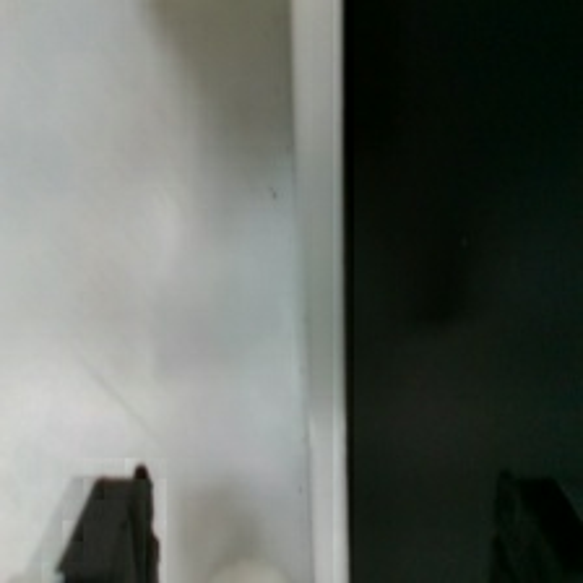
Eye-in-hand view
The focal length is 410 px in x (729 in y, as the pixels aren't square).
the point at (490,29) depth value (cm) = 9.1
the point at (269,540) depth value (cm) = 11.5
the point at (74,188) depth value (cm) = 9.1
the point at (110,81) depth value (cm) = 8.6
